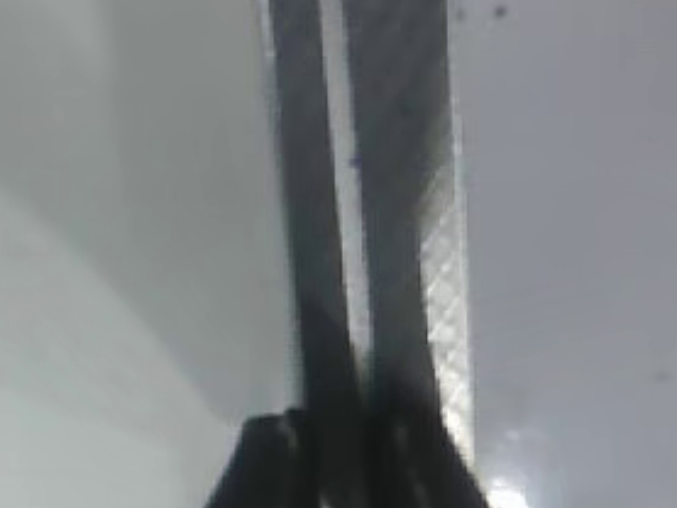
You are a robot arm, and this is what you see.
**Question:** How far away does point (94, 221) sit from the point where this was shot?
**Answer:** 12.6 centimeters.

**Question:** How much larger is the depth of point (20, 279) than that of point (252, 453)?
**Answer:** 2.2 centimeters.

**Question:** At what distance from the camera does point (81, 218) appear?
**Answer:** 12.6 centimeters.

